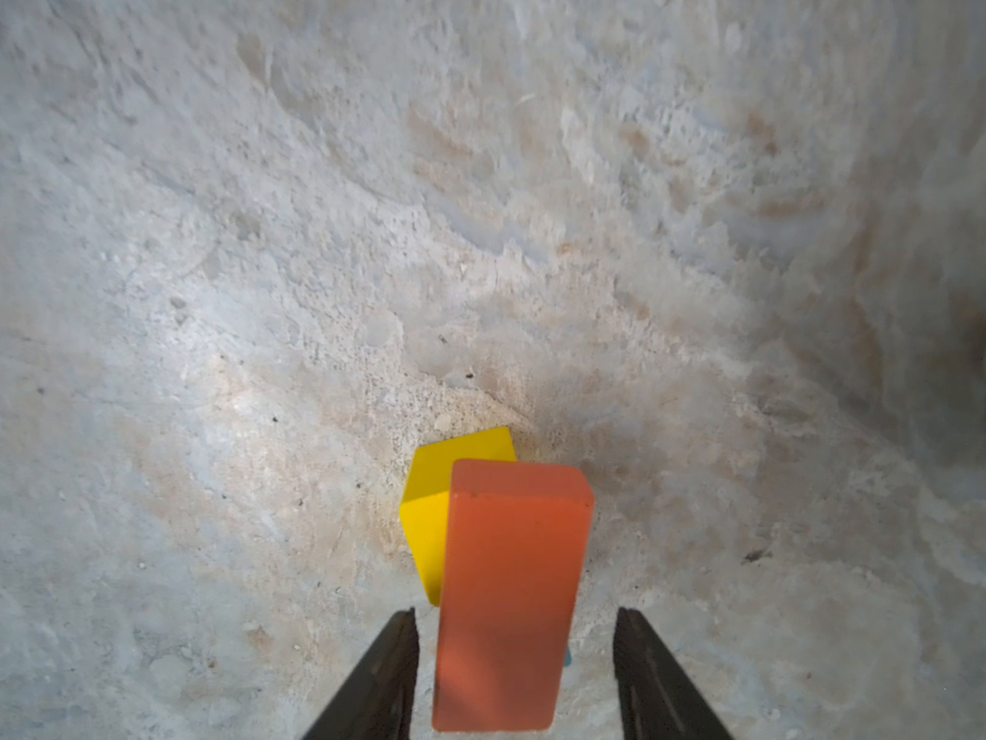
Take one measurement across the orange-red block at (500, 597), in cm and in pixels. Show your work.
Physical size ≈ 2.8 cm
Endpoints: (442, 593), (574, 604)
Size in pixels = √((574 - 442)² + (604 - 593)²) = 132 px
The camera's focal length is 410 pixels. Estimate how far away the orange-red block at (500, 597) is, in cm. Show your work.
Depth = focal length · physical size / size in pixels = 410 · 2.8 / 132 = 8.7 cm
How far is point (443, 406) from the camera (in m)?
0.12
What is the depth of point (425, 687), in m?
0.15
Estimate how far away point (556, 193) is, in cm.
10.9
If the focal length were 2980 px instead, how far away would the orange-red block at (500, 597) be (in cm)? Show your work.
Depth = focal length · physical size / size in pixels = 2980 · 2.8 / 132 = 63.2 cm
